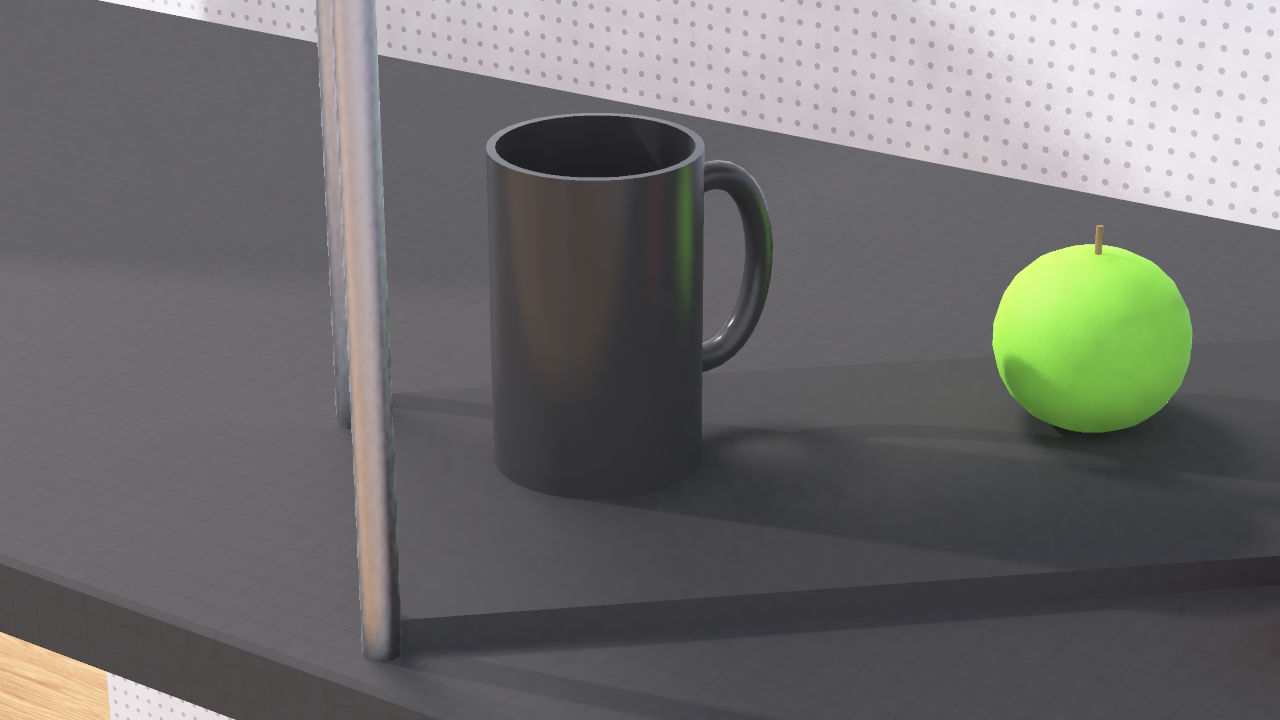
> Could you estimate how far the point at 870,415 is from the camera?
About 0.928 m.
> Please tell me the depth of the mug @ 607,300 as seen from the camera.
About 0.838 m.
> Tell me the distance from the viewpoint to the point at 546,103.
About 1.312 m.
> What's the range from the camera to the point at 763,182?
About 1.198 m.
